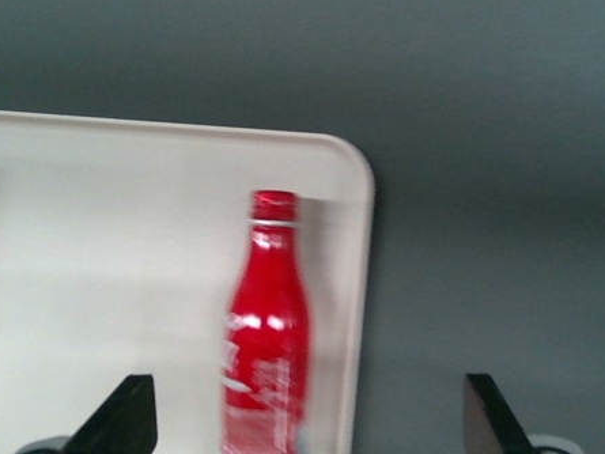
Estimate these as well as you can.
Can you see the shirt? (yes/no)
No
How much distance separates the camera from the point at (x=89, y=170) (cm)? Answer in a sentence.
Its depth is about 37.7 cm.
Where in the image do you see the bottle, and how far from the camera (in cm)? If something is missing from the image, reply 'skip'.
(x=265, y=354), 31.5 cm
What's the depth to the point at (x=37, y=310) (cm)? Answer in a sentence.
I'd estimate 37.8 cm.
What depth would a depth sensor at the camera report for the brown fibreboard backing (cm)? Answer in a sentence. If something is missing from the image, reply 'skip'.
skip
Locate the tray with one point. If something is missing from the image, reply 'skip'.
(x=59, y=260)
